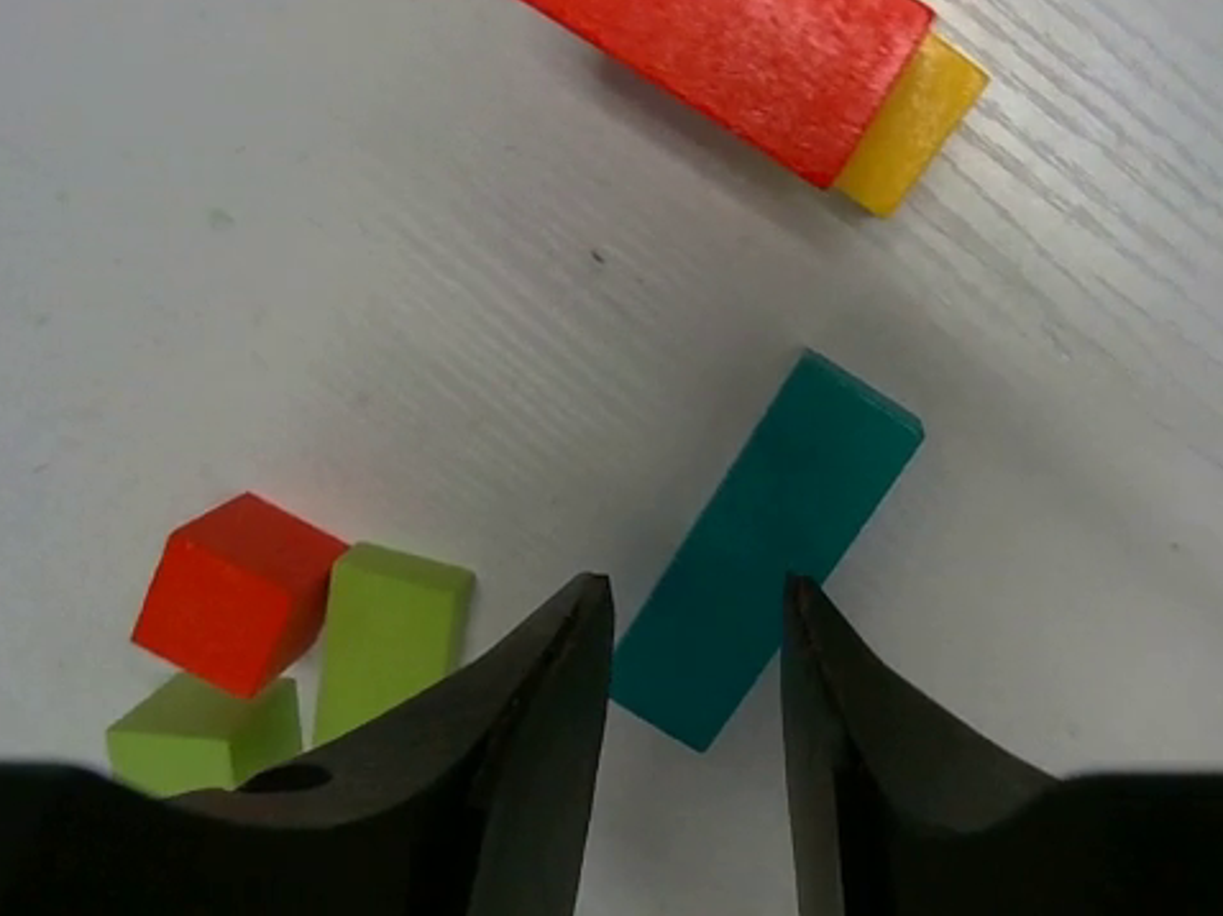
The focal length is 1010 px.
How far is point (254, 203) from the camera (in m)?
0.18
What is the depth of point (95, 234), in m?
0.19
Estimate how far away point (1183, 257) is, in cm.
17.0
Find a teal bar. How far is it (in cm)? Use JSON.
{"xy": [830, 446], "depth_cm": 17.3}
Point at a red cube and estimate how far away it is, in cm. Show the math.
Position in the image: (234, 607)
Edge pixels: (199, 677), (278, 510)
Span in pixels = √((278 - 199)² + (677 - 510)²) = 185 px
Real span ≈ 3.4 cm
Distance from the camera = focal length · real span / span in pixels = 1010 · 3.4 / 185 = 18.6 cm
